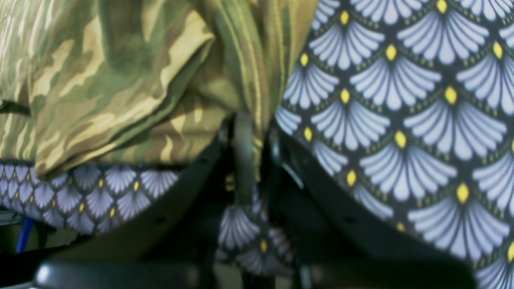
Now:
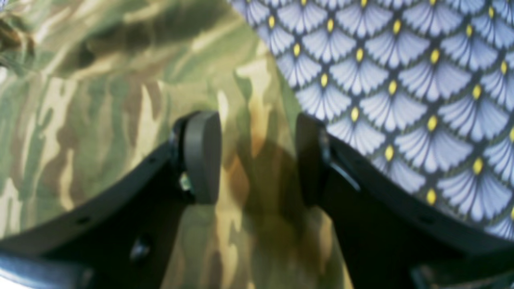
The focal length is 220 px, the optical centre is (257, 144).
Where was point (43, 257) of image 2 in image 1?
on the gripper
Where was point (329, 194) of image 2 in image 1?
on the gripper
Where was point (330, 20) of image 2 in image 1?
out of view
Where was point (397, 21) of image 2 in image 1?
out of view
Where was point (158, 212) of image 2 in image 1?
on the gripper
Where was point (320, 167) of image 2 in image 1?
on the gripper
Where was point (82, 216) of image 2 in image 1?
on the gripper
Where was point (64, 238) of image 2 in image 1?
on the gripper
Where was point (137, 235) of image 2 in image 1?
on the gripper
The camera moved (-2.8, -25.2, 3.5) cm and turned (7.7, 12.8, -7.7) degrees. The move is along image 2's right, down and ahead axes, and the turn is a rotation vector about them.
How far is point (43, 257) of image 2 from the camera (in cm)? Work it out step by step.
Match in image 1: it moves with the camera, so can't triangulate
Depth by eye ≈ 4.3 cm
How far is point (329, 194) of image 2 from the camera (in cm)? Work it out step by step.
Match in image 1: it moves with the camera, so can't triangulate
Depth by eye ≈ 8.5 cm
